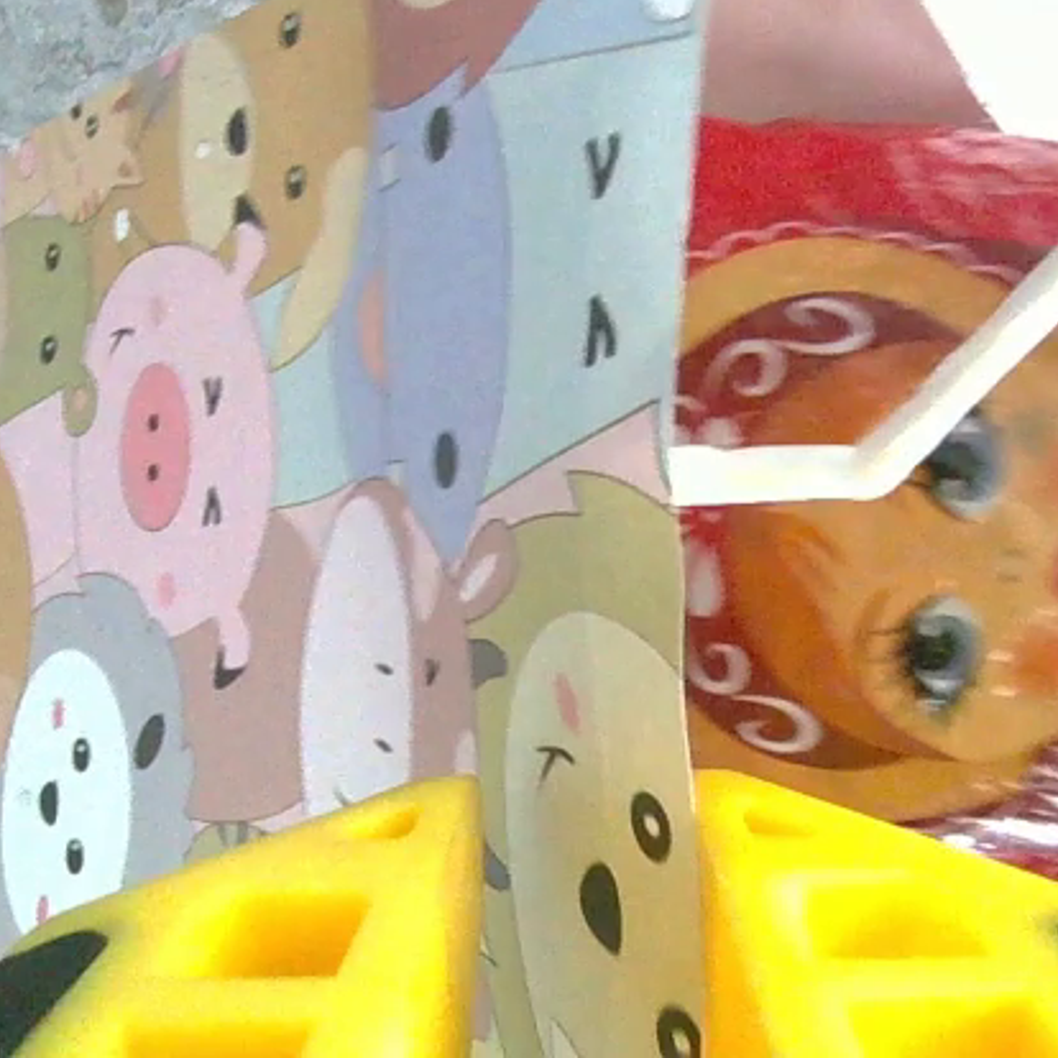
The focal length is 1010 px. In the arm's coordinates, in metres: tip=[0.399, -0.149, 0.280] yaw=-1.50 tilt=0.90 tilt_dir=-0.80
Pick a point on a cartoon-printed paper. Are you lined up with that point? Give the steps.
Cartoon-printed paper: at (249, 514)
Where the gripper would land if lowered straight down: (573, 823)
Error right in the image ≈ -0.006 m
Error up in the image ≈ 0.028 m
Image right, in the arm's axes = (cos(yaw), sin(yaw)) = (cos(-1.50), sin(-1.50)) = (0.071, -0.997)
Image up, in the arm's axes = (-sin(yaw), cos(yaw)) = (0.997, 0.071)
Move = error right * image right + error up * image up = -0.006 * (0.071, -0.997) + 0.028 * (0.997, 0.071) = (0.027, 0.008) m
Goal = tip + move = (0.399, -0.149) + (0.027, 0.008) = (0.426, -0.141) m
Length of the move = sqrt(0.027^2 + 0.008^2) = 0.028 m
Lined up (within 0.02 m)? 0.028 >= 0.02, so no
